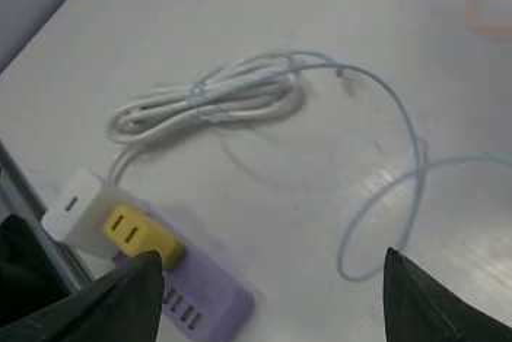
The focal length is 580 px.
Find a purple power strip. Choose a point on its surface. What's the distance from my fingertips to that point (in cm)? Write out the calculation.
Where the fingertips would meet: at (269, 267), depth ≈ 14.9 cm
Purple power strip: at (206, 301), depth ≈ 41.0 cm
Forward = object depth - fingertip depth = 41.0 - 14.9 = 26.1 cm
Right of the fingertips ≈ -5.4 cm
Down from the fingertips ≈ 5.7 cm
Total distance = sqrt(forward^2 + right^2 + down^2) = sqrt(26.1^2 + (-5.4)^2 + 5.7^2) = 27.3 cm
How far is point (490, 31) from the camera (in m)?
0.43
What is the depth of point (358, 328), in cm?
39.0
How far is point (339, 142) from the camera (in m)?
0.45
